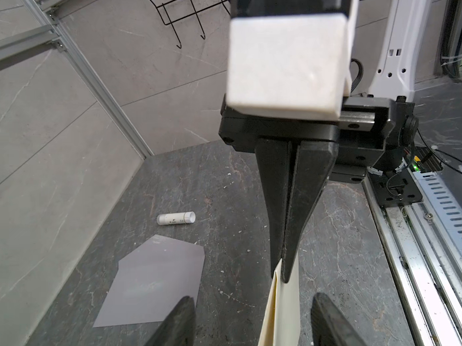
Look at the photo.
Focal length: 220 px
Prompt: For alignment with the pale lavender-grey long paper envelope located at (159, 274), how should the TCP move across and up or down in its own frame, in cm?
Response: Left by 19.1 cm, then down by 27.9 cm

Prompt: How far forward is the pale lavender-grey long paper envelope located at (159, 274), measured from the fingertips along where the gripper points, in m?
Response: 0.276 m

